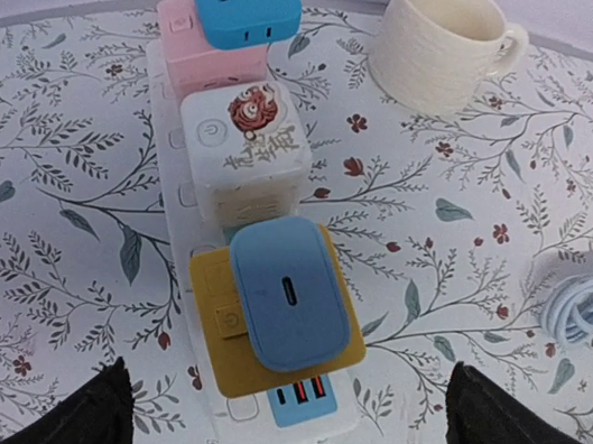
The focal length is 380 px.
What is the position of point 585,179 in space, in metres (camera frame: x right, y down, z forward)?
(0.280, -0.036, 0.296)

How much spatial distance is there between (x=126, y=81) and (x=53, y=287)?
17.7cm

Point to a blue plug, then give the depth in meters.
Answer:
[287, 305], 0.102 meters

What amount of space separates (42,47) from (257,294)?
1.193 ft

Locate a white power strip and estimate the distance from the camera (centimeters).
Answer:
(270, 418), 18.4 centimeters

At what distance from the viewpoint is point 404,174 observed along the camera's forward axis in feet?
0.906

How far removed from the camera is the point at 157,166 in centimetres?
26.0

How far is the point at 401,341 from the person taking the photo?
0.766ft

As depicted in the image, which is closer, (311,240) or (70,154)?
(311,240)

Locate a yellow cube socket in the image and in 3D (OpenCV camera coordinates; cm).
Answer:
[216,355], at (-3.0, 5.1, 13.8)

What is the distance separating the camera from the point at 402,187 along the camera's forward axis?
0.272m

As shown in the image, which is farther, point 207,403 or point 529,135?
point 529,135

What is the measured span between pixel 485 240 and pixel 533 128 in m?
0.139

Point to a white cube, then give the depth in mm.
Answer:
[248,154], 169 mm

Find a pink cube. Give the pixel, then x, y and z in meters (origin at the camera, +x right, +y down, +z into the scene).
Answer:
(174, 30), at (-0.070, -0.109, 0.192)

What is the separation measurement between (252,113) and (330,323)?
0.371 ft

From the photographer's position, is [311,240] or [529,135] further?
[529,135]

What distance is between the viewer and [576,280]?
0.735ft

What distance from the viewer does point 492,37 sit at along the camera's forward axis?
0.245 meters

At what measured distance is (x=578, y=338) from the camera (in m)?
0.225

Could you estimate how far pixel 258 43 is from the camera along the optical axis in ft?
0.627

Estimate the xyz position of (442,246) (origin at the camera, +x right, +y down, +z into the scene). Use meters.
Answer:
(0.104, 0.018, 0.259)
